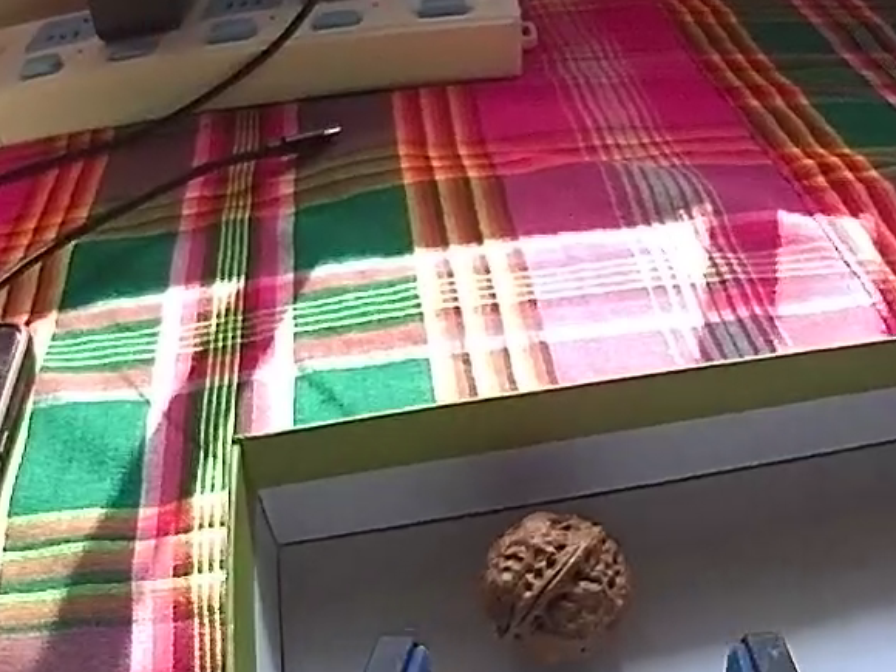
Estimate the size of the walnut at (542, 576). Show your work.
Actual size ≈ 2.7 cm
Endpoints: (486, 552), (622, 612)
Size in pixels = √((622 - 486)² + (612 - 552)²) = 149 px
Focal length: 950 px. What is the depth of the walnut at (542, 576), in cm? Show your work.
Distance = focal length × actual size / size in pixels = 950 × 2.7 / 149 = 17.2 cm
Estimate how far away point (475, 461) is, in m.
0.194
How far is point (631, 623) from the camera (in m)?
0.188
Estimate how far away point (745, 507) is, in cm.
20.8
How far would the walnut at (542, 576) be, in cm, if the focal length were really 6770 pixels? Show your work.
Distance = focal length × actual size / size in pixels = 6770 × 2.7 / 149 = 122.7 cm
